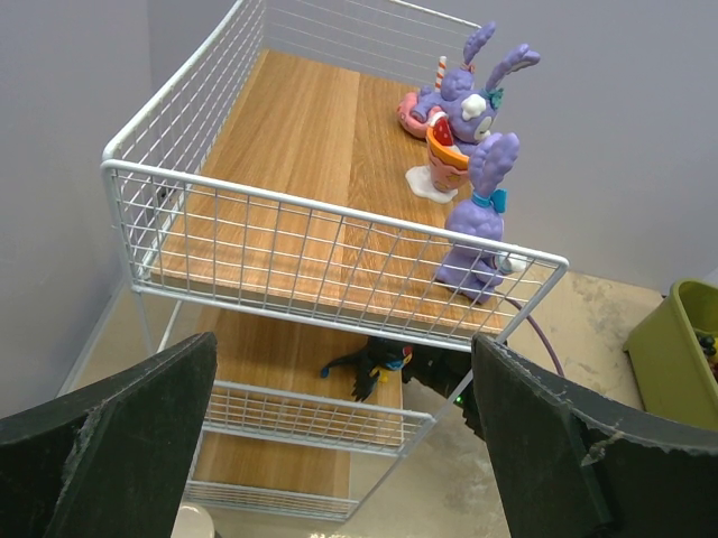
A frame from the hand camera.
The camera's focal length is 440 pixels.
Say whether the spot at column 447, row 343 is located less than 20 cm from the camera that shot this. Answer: No.
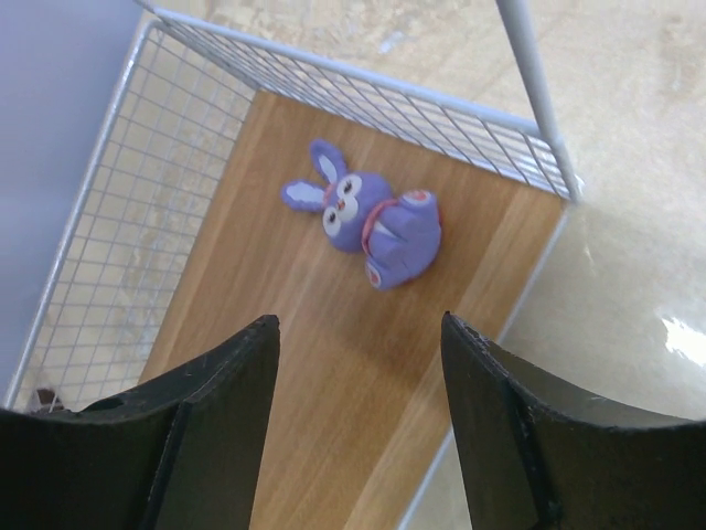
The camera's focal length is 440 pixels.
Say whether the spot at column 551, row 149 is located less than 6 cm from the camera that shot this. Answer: No.
